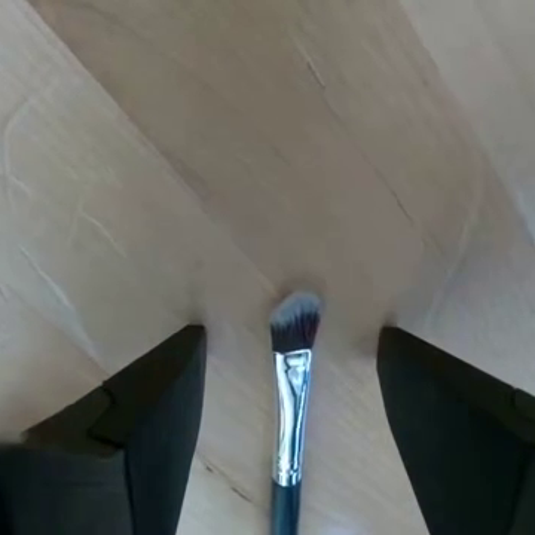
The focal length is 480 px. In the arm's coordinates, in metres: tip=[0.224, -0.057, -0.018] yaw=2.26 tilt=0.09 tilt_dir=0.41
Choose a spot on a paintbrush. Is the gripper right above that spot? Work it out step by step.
Paintbrush: pixel (294, 317)
Spot straight below the gripper: (298, 345)
Offset right in the image ≈ -0.001 m
Offset up in the image ≈ 0.007 m
Image right, in the arm's axes = (cos(yaw), sin(yaw)) = (cos(2.26), sin(2.26)) = (-0.636, 0.772)
Image up, in the arm's axes = (-sin(yaw), cos(yaw)) = (-0.772, -0.636)
Move = offset right * image right + offset up * image up = -0.001 * (-0.636, 0.772) + 0.007 * (-0.772, -0.636) = (-0.005, -0.005) m
Goal = tip + move = (0.224, -0.057) + (-0.005, -0.005) = (0.219, -0.062) m
Distance to move = sqrt((-0.005)^2 + (-0.005)^2) = 0.007 m
Lined up (within 0.02 m)? 0.007 < 0.02, so yes
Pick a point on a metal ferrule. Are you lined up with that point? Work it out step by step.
Metal ferrule: pixel (292, 363)
Spot straight below the gripper: (298, 345)
Offset right in the image ≈ -0.002 m
Offset up in the image ≈ -0.005 m
Image right, in the arm's axes = (cos(yaw), sin(yaw)) = (cos(2.26), sin(2.26)) = (-0.636, 0.772)
Image up, in the arm's axes = (-sin(yaw), cos(yaw)) = (-0.772, -0.636)
Move = offset right * image right + offset up * image up = -0.002 * (-0.636, 0.772) + (-0.005) * (-0.772, -0.636) = (0.005, 0.002) m
Goal = tip + move = (0.224, -0.057) + (0.005, 0.002) = (0.229, -0.055) m
Distance to move = sqrt(0.005^2 + 0.002^2) = 0.005 m
Lined up (within 0.02 m)? 0.005 < 0.02, so yes
